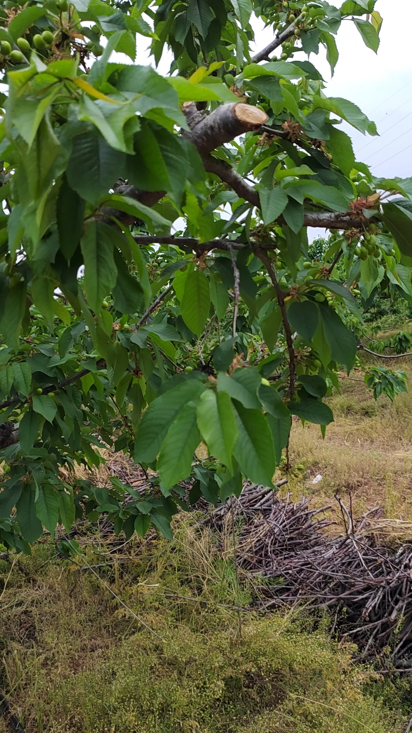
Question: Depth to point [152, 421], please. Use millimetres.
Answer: About 743 millimetres.

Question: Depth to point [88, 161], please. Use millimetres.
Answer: About 643 millimetres from the camera.

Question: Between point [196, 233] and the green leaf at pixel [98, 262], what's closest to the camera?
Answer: The closer one is the green leaf at pixel [98, 262].

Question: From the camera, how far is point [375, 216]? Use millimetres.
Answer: It's roughly 1024 millimetres from the lens.

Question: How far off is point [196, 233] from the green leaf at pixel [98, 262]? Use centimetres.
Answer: Around 34.4 centimetres, point to point.

